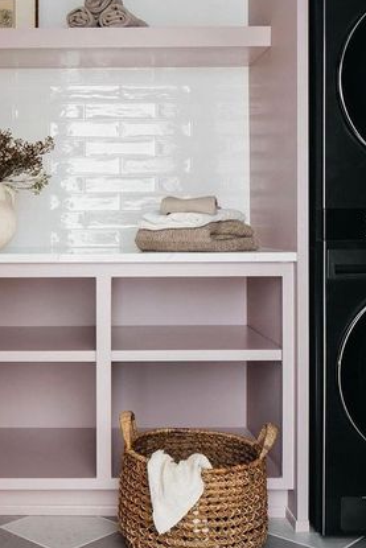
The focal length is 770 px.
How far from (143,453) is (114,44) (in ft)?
4.51

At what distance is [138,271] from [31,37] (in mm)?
904

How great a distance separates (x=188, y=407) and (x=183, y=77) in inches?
52.3

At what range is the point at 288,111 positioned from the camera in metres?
2.47

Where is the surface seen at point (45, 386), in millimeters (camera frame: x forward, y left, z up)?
(3086, 546, -445)

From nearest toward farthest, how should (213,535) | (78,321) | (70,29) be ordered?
(213,535)
(70,29)
(78,321)

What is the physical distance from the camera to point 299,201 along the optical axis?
239 centimetres

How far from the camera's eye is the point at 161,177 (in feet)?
10.1

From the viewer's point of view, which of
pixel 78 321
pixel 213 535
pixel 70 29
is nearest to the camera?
pixel 213 535

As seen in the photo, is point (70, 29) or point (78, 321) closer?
point (70, 29)

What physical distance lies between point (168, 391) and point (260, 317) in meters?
0.56

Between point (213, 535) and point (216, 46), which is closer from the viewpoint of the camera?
point (213, 535)

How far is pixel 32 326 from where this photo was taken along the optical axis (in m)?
3.06

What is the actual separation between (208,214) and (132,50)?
0.67 metres

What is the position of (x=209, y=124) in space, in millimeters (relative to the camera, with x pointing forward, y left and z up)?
(3093, -106, 601)

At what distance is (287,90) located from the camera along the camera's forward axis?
247 centimetres

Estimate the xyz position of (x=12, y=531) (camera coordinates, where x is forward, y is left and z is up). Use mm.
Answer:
(2430, 529, -796)

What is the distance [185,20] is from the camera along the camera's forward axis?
3.05 meters

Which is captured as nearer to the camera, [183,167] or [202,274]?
[202,274]

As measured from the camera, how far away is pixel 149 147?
3080 mm

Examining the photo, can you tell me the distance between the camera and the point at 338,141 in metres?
2.31

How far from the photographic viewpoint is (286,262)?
2.44 metres

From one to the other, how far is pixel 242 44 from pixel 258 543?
1.60 meters
